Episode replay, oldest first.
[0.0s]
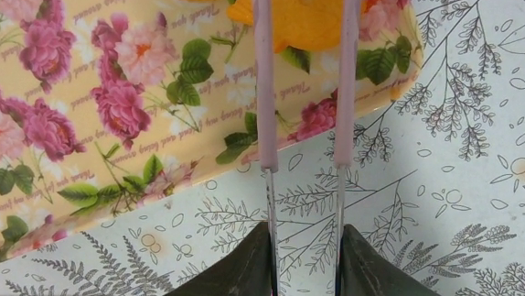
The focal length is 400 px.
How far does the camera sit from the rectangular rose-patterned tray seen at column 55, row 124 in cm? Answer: 22.2
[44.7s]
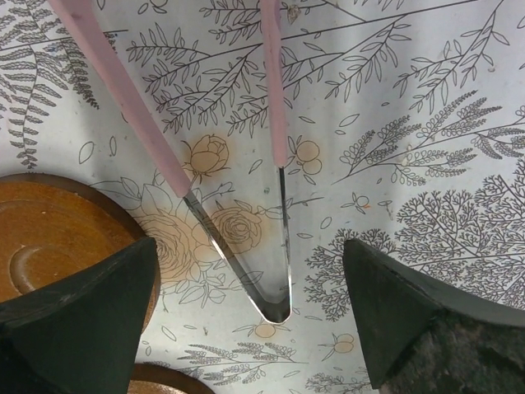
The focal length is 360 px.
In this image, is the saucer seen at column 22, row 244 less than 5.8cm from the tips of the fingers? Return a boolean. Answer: False
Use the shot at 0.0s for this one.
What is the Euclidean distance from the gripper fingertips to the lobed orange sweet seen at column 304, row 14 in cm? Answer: 10.2
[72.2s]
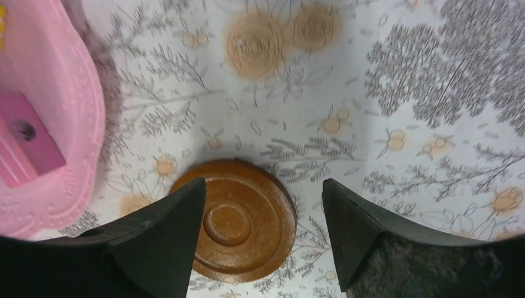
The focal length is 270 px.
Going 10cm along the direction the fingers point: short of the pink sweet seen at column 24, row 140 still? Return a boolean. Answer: False
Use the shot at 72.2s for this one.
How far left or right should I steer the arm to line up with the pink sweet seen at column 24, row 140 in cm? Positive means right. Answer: -18.0
